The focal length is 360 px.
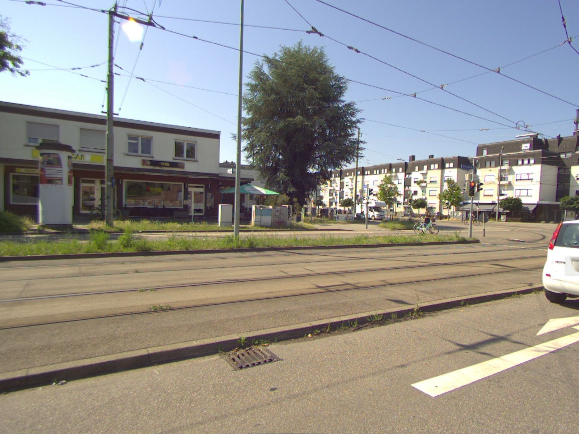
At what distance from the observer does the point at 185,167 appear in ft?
90.4

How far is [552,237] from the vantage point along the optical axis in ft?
20.8

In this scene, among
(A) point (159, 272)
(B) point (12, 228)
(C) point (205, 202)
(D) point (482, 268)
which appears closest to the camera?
(A) point (159, 272)

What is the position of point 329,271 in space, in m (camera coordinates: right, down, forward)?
(0.92, 1.22, 8.22)

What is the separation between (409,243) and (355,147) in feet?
97.0

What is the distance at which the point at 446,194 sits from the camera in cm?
6459

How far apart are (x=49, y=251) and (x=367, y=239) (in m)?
10.9

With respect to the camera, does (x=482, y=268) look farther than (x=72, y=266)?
Yes

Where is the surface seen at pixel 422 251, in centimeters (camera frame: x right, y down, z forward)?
(478, 117, 1271)

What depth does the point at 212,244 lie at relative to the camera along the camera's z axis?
11.3m

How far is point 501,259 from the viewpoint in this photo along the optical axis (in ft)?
36.5

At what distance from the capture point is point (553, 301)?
21.3ft

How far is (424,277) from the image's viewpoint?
7843 millimetres

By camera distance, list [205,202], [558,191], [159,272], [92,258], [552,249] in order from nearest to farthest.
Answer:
[552,249]
[159,272]
[92,258]
[205,202]
[558,191]

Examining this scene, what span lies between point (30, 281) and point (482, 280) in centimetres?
895

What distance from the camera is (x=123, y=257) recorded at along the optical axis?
9290mm

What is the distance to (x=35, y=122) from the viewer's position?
74.9ft

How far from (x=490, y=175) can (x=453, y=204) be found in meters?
8.60

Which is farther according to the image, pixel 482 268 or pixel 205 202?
pixel 205 202

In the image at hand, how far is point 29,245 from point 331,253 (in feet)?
27.7

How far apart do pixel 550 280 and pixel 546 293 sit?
42cm

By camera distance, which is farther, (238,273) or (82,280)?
(238,273)

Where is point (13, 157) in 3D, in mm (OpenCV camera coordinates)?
(-17142, -3573, 22313)
